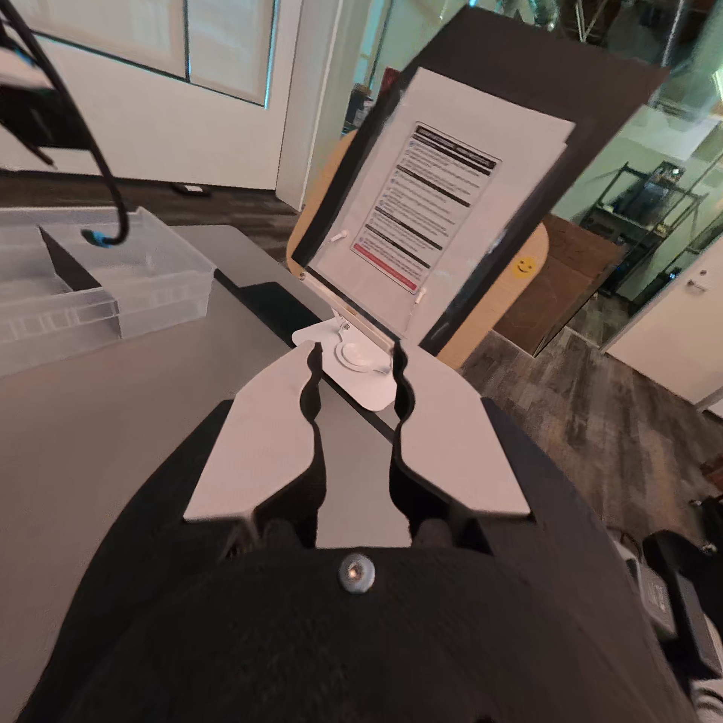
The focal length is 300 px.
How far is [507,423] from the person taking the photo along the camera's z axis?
0.085 metres

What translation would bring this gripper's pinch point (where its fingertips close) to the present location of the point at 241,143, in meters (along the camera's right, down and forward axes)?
(-1.126, -2.037, 2.697)

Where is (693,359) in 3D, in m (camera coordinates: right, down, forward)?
(3.193, -0.020, 2.915)

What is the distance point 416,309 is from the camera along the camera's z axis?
1.339 ft

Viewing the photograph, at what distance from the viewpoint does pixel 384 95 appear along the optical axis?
410mm

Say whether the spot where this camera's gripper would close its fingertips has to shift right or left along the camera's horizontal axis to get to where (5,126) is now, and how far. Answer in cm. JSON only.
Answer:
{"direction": "left", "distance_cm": 35.1}

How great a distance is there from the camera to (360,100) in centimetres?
305.5

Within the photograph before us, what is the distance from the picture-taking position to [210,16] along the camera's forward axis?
2219 mm

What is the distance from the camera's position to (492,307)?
369mm

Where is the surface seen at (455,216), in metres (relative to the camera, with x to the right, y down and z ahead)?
(0.117, -0.180, 0.377)

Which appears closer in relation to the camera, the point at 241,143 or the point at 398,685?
the point at 398,685

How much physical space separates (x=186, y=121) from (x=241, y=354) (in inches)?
117.81

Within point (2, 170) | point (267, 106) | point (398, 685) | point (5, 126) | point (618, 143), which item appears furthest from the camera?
point (618, 143)

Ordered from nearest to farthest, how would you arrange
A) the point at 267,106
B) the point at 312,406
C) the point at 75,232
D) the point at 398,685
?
the point at 398,685 → the point at 312,406 → the point at 75,232 → the point at 267,106

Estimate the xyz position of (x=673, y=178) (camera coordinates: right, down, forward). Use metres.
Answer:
(4.623, -2.718, 4.501)

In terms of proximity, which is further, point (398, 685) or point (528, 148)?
point (528, 148)

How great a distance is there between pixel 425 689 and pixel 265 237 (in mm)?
2871

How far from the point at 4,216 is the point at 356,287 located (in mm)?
488

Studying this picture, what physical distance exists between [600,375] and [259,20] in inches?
164.73

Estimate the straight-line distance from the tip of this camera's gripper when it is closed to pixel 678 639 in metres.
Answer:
0.520

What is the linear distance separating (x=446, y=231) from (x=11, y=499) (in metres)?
0.529

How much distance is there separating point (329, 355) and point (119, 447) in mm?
331

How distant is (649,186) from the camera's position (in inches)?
184.56

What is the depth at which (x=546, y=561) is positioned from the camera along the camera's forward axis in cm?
5.5

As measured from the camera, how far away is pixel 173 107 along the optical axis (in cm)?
233.3

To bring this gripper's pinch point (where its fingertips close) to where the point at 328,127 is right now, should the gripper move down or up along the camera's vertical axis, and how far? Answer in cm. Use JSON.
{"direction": "up", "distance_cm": 235.4}
